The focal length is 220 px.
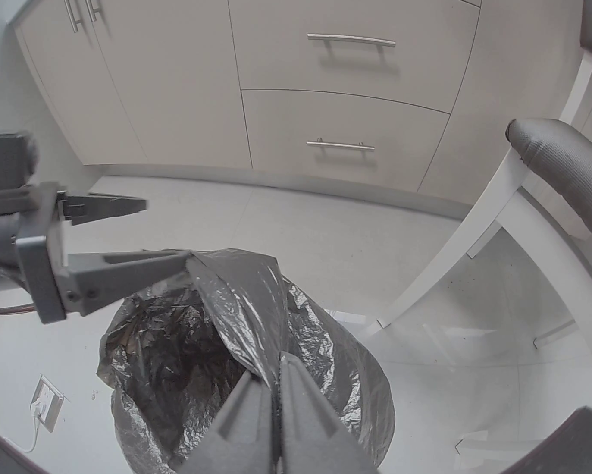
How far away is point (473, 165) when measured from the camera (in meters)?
0.460

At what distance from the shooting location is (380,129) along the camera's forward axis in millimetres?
455

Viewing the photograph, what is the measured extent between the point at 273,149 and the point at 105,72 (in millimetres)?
520

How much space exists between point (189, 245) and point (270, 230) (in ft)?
0.760

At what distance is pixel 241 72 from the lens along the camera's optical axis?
39.5 centimetres

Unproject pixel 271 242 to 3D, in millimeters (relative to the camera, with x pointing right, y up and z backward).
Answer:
(-64, -14, -593)

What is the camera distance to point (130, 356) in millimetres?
145

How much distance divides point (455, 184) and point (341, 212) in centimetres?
32.7

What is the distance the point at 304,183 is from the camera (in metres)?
0.686

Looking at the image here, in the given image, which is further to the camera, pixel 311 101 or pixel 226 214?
pixel 226 214

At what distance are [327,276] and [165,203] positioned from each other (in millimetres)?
575

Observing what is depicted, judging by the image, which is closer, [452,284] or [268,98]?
[268,98]

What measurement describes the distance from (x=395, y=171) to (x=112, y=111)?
0.816 m

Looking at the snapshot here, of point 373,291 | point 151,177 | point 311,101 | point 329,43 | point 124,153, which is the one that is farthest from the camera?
point 151,177

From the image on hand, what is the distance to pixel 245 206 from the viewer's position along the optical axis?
67.0cm

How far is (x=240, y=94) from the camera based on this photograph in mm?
436

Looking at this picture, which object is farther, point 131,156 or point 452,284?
point 131,156

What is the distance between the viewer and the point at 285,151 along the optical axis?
543 mm

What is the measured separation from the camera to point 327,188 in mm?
685

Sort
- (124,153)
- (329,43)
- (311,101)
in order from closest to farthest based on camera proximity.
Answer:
(329,43) < (311,101) < (124,153)

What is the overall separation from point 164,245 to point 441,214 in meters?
0.860

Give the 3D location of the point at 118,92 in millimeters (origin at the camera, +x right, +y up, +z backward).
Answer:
(-475, 403, -431)

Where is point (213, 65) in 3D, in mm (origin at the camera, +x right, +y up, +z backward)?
(-168, 368, -384)
